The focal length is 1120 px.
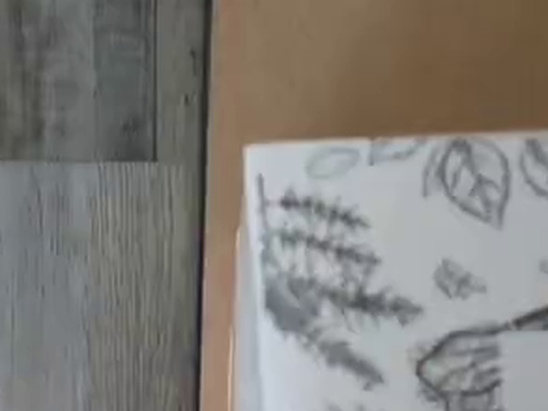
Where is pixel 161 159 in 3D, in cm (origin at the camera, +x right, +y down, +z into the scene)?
(-3.8, -1.5, 37.7)

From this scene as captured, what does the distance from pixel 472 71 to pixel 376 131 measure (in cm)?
3.0

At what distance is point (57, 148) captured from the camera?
374mm

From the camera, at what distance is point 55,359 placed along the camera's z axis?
37.0cm

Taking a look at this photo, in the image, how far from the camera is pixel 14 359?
1.211 feet

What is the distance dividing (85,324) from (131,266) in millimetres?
25

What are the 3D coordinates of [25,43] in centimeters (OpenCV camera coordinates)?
(-8.3, -5.4, 37.5)

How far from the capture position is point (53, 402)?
37.0 centimetres

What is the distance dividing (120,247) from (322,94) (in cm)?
10.4

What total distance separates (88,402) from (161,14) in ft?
0.43

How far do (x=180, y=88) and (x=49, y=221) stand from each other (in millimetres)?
62

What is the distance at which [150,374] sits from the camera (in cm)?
37.3

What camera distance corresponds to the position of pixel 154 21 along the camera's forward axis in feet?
1.25

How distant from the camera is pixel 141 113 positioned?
37.7 cm

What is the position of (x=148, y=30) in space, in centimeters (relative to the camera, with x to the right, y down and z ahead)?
(-4.2, -5.8, 37.9)

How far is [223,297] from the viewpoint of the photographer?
0.984 ft

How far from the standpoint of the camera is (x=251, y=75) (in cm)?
30.6

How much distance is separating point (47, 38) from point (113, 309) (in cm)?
9.3
